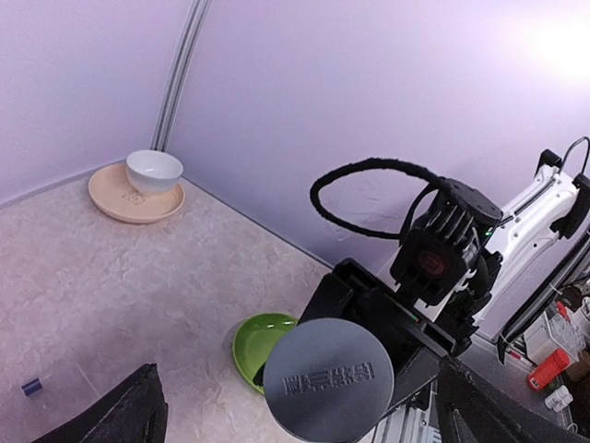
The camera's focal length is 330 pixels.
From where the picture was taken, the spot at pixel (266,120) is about 706 mm away.
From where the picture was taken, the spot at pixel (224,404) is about 352 mm away.
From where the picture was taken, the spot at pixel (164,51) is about 647 mm away.
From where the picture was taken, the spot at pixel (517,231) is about 293 mm away.
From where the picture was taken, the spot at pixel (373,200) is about 682 mm away.
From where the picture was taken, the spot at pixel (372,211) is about 691 mm away.
